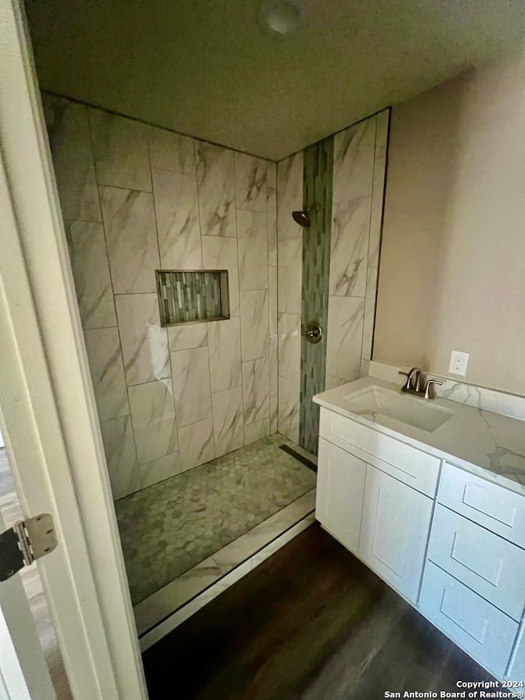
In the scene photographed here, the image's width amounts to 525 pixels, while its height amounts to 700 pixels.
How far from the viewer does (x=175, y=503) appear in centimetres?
194

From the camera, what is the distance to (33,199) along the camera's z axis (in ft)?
1.43

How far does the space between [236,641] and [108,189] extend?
7.53 feet

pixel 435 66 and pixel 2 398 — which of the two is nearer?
pixel 2 398

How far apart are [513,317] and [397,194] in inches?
33.6

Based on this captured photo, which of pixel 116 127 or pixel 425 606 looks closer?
pixel 425 606

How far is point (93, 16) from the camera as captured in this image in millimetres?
991

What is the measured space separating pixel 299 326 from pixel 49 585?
6.59ft

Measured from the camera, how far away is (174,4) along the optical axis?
947 millimetres

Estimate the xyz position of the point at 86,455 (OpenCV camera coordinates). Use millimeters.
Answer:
(-333, 199, 544)

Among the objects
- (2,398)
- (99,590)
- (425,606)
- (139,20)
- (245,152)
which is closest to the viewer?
(2,398)

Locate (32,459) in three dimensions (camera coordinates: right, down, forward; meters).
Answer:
(-0.38, 0.18, 0.48)

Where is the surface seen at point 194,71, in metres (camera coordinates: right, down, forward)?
(-0.30, -1.22, 1.26)

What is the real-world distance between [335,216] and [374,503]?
66.4 inches

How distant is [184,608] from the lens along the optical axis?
1320 millimetres

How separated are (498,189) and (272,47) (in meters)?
1.11

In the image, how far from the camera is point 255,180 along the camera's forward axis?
7.06ft

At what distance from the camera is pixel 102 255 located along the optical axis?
65.0 inches

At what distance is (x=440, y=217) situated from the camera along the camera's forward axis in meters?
1.44

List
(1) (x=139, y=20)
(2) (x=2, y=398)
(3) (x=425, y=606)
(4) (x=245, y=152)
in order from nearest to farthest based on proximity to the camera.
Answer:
(2) (x=2, y=398) → (1) (x=139, y=20) → (3) (x=425, y=606) → (4) (x=245, y=152)

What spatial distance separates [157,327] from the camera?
191 centimetres

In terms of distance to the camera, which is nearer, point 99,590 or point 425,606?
point 99,590

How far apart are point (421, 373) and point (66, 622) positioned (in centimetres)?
164
